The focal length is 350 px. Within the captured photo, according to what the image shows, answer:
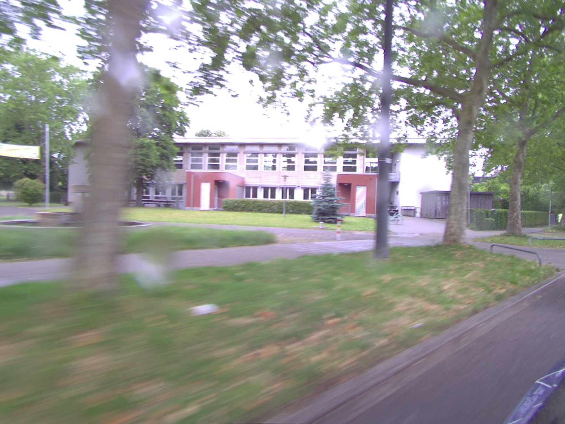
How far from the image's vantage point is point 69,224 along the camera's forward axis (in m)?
11.5

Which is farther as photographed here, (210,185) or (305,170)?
(305,170)

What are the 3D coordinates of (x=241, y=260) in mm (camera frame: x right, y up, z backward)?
(-991, -1102, -8278)

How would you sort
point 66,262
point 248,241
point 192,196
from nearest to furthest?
point 66,262 → point 248,241 → point 192,196

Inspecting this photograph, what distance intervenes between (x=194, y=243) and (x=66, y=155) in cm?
3936

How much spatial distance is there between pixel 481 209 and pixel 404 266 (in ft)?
71.2

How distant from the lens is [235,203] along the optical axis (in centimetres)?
3325

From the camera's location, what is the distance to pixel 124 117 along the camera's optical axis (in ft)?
12.5

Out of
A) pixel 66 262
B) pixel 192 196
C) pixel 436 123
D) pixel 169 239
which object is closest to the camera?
pixel 66 262

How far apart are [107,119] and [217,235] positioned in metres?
7.90

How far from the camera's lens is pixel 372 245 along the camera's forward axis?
1106cm

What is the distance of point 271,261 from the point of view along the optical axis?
25.7 ft

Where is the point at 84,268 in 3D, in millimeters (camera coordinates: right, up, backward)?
(-3842, -1049, -6640)

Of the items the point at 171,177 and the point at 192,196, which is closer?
the point at 192,196

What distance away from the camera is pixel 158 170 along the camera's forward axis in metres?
36.4

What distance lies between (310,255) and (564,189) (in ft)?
205

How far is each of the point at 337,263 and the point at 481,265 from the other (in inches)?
145

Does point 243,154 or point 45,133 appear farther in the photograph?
point 45,133

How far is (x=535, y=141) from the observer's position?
873 inches

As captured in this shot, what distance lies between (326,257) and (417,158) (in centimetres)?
3548

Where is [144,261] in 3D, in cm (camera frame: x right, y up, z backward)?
(-305, -105, -760)

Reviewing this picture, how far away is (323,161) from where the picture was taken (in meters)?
51.4

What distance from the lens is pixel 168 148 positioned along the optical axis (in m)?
36.6
